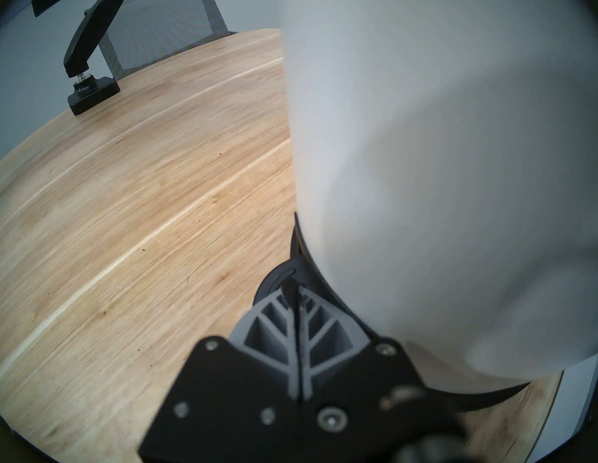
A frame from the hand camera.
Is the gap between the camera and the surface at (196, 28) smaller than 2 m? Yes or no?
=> Yes.
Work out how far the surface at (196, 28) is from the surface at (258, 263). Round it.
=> Around 1.03 m.
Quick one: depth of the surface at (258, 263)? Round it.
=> That's 0.16 m.
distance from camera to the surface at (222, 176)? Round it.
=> Roughly 0.21 m.
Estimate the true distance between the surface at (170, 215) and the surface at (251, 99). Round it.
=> About 0.20 m.
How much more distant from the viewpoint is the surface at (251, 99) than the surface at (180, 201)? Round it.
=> Looks like 0.11 m.
